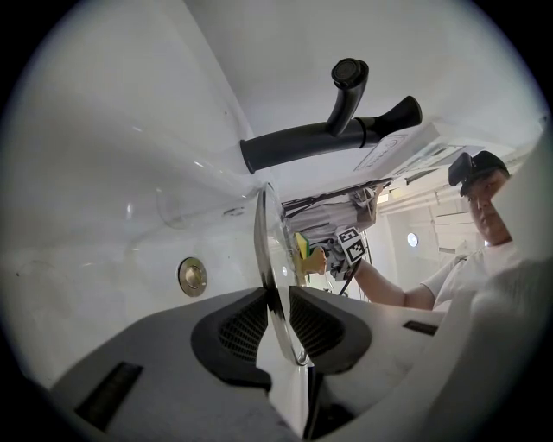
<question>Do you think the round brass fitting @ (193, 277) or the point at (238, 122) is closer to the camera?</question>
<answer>point at (238, 122)</answer>
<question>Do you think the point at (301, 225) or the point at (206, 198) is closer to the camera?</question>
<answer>point at (206, 198)</answer>
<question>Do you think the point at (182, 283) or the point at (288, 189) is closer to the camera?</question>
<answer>point at (182, 283)</answer>
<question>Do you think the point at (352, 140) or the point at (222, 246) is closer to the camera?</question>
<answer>point at (352, 140)</answer>
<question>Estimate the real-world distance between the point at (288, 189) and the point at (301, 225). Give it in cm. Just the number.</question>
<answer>33.7</answer>
